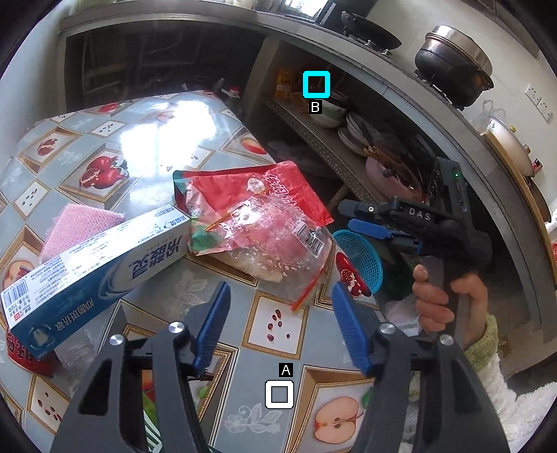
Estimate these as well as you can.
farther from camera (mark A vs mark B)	Mark B
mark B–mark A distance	48 inches
